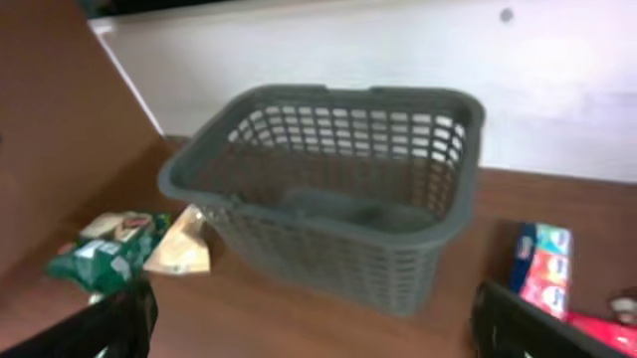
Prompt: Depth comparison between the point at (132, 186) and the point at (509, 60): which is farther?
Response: point at (132, 186)

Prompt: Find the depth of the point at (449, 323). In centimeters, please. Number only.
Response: 51.3

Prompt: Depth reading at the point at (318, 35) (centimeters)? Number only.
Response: 68.3

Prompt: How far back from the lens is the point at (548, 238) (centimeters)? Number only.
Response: 50.7

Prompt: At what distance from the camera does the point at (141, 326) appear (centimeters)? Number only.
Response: 8.8

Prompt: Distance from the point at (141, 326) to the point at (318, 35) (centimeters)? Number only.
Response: 69.0

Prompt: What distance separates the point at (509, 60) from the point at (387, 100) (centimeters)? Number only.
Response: 24.6

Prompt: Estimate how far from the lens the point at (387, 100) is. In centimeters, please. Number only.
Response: 53.2

